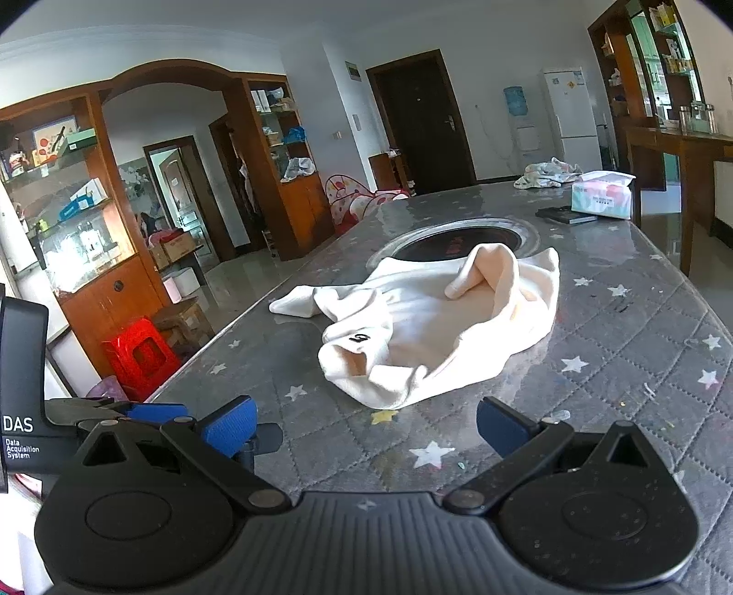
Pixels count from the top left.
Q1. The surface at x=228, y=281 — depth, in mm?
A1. 3739 mm

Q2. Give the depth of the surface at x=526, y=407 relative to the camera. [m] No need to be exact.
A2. 0.23 m

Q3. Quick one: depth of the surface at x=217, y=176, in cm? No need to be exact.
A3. 430 cm

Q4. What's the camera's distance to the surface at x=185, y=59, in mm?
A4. 1947 mm

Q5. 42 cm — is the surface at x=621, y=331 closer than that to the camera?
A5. yes

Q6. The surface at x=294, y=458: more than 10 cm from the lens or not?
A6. yes

